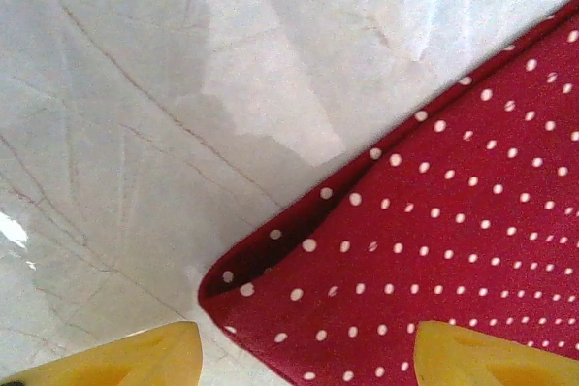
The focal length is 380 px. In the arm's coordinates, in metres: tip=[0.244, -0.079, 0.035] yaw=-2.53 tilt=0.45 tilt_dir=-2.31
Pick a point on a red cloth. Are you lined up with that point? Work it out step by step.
Red cloth: pixel (481, 223)
Where the gripper would land: (289, 314)
Error right in the image ~ 0.069 m
Error up in the image ~ 0.013 m
Image right, in the arm's axes = (cos(yaw), sin(yaw)) = (cos(-2.53), sin(-2.53)) = (-0.819, -0.574)
Image up, in the arm's axes = (-sin(yaw), cos(yaw)) = (0.574, -0.819)
Move = error right * image right + error up * image up = 0.069 * (-0.819, -0.574) + 0.013 * (0.574, -0.819) = (-0.049, -0.050) m
Target = tip + move = (0.244, -0.079) + (-0.049, -0.050) = (0.195, -0.129) m
Distance to move = sqrt((-0.049)**2 + (-0.050)**2) = 0.070 m
Lined up (within 0.02 m)? 0.070 >= 0.02, so no
